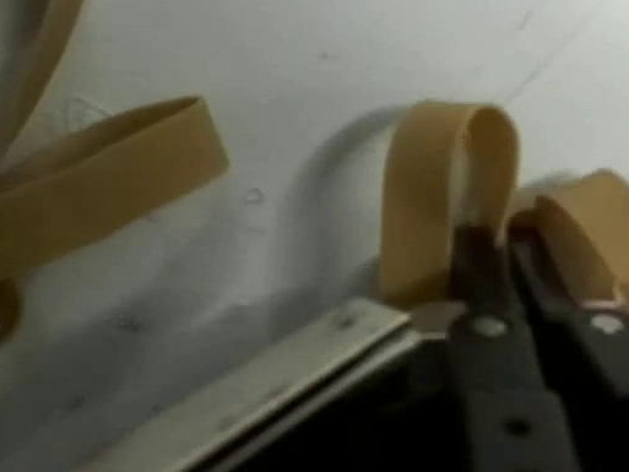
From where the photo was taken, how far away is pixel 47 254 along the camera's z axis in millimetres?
159

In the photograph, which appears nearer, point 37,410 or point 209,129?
point 209,129

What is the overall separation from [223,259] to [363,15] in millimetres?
54

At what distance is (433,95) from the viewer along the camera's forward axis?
0.162m

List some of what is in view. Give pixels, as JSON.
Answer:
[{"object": "looped band", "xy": [416, 199]}]

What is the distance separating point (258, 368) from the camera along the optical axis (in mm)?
117

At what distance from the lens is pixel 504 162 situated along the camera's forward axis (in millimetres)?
157

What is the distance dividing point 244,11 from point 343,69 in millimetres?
20

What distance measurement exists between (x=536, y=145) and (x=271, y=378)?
0.078 m

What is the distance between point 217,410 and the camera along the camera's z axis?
0.108m

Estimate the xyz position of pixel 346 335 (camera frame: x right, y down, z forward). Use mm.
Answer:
(4, 13, 122)

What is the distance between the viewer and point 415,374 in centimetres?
12.1

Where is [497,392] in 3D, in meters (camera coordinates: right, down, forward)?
(0.021, 0.018, 0.104)

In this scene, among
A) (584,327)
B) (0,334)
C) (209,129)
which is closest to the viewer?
(584,327)

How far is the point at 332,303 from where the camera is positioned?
0.591 ft

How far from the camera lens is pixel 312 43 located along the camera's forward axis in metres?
0.159

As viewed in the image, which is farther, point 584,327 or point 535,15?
point 535,15

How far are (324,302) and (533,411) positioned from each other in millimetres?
84
